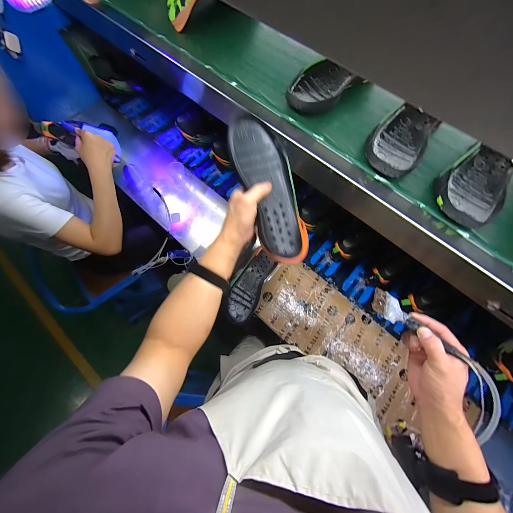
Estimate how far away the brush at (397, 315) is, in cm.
35.9
